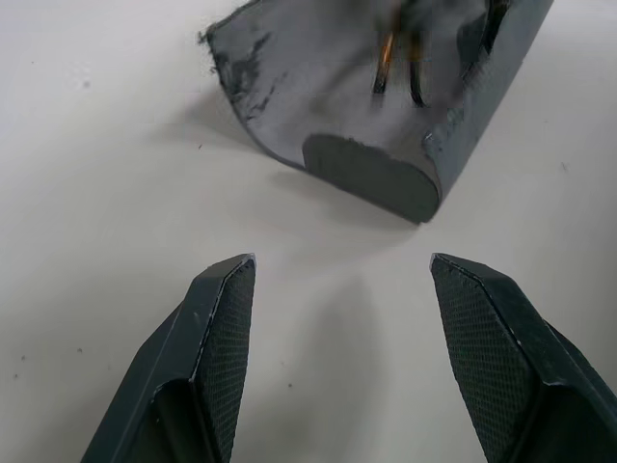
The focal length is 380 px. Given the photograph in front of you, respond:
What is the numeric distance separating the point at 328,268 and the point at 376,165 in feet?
0.13

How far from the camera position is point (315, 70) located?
186 millimetres

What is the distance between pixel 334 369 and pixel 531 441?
6.3 cm

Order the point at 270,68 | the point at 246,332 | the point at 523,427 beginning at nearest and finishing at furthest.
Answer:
1. the point at 523,427
2. the point at 246,332
3. the point at 270,68

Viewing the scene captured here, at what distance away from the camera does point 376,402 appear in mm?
111

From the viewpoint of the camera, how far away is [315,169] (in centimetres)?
15.7

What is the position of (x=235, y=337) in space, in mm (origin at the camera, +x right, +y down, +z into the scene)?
(-15, 22, 80)

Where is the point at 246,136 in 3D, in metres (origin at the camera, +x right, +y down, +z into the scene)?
(-0.029, -0.045, 0.176)

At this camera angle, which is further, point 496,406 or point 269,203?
point 269,203

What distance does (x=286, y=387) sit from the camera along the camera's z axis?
0.11m

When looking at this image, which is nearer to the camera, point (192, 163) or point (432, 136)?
point (432, 136)

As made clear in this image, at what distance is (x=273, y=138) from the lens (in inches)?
6.78

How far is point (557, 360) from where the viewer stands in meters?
0.06

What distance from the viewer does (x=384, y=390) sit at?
0.11 m

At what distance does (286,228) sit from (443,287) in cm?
6.8

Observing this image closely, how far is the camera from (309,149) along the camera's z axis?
0.486ft

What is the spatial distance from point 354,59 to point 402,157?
0.297 feet

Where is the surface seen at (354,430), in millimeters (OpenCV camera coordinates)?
(13, 56, 107)

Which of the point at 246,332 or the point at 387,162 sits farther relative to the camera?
the point at 387,162

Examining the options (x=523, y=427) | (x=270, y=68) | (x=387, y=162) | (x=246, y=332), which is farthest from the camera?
(x=270, y=68)

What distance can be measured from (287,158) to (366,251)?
0.06 meters

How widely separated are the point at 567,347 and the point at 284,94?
154mm

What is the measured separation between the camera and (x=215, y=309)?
0.07 meters
